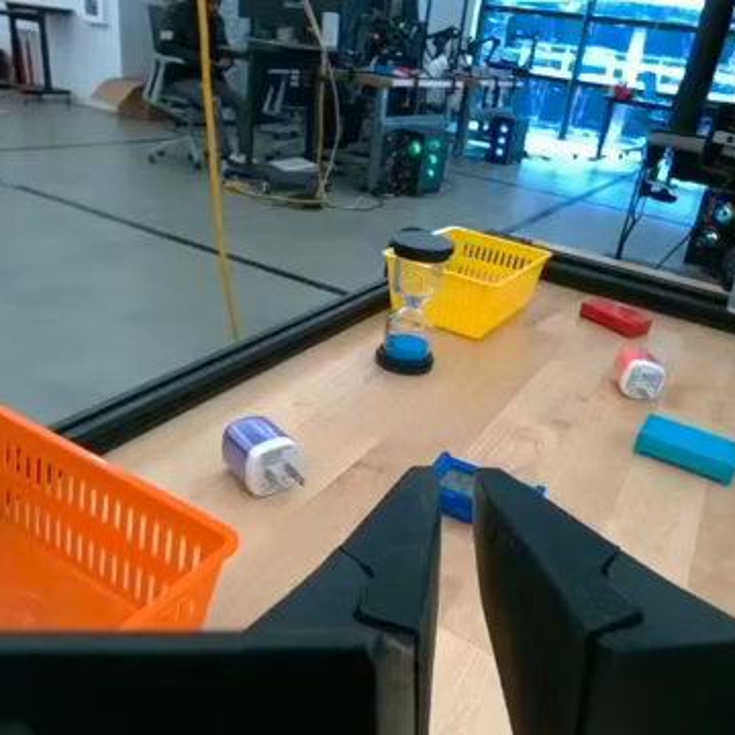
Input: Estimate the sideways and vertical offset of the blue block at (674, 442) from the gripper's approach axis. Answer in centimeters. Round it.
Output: 17 to the right, 13 down
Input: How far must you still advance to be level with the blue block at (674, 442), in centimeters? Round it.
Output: 29
